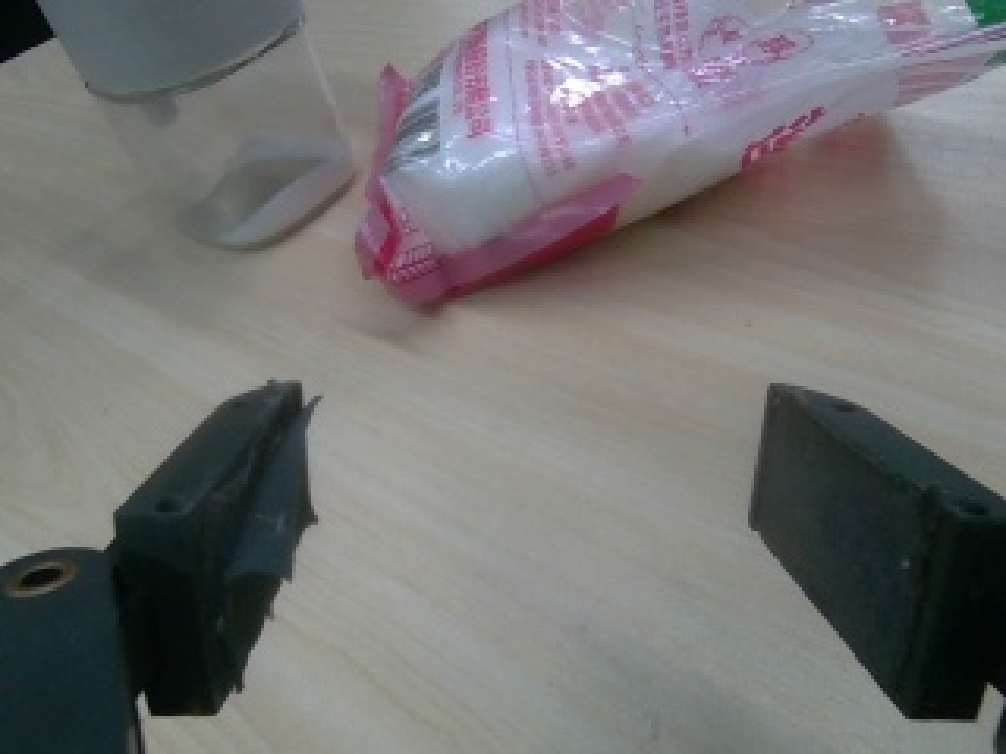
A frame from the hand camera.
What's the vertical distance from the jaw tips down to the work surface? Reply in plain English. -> To bring its tips level with the work surface, the hand must descend 0.06 m.
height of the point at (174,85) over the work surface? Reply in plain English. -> Relative to the work surface, the height of the point at (174,85) is 0.07 m.
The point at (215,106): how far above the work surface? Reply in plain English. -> Measured up from the work surface, the point at (215,106) is at 0.06 m.
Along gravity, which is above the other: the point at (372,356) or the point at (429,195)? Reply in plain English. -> The one that's higher is the point at (429,195).
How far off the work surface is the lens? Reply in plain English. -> The camera is 0.15 m above the work surface.
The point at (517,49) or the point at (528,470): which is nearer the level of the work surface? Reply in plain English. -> Of the point at (517,49) and the point at (528,470), the point at (528,470) is lower.
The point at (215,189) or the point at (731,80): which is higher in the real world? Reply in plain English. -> The one that's higher is the point at (731,80).
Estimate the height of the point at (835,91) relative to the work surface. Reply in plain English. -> The point at (835,91) is 0.04 m above the work surface.
